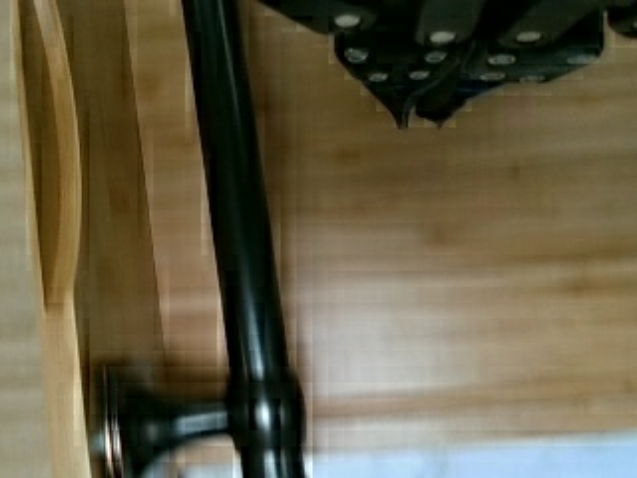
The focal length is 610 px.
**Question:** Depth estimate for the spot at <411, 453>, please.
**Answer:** 10.8 in

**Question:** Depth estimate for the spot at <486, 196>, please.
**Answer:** 11.0 in

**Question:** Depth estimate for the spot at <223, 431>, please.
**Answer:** 8.5 in

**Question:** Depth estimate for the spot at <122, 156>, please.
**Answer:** 10.3 in

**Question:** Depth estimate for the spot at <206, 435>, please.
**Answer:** 8.4 in

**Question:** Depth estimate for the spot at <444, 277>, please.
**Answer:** 10.9 in

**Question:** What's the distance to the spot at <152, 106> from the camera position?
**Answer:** 11.6 in

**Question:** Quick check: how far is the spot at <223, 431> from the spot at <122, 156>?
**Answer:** 4.9 in

